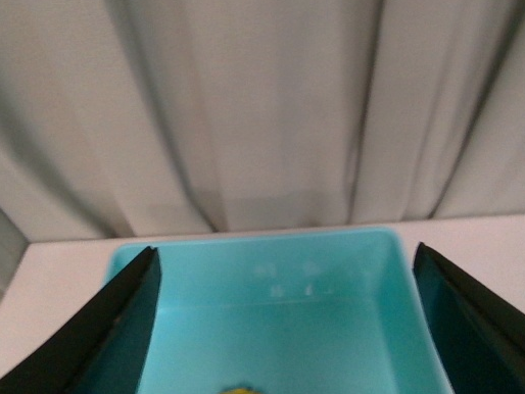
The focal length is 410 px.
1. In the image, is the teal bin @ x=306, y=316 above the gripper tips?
no
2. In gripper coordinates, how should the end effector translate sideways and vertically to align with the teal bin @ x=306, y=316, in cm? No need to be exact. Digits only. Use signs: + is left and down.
(-5, 25)
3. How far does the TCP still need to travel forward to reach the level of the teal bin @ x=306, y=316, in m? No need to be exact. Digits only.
0.18
